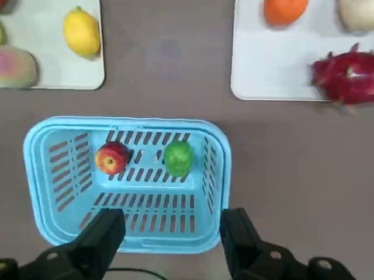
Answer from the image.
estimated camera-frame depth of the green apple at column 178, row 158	46cm
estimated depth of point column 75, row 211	46cm
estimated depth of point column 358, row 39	46cm
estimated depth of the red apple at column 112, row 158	47cm
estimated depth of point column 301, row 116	50cm
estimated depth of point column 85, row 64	48cm
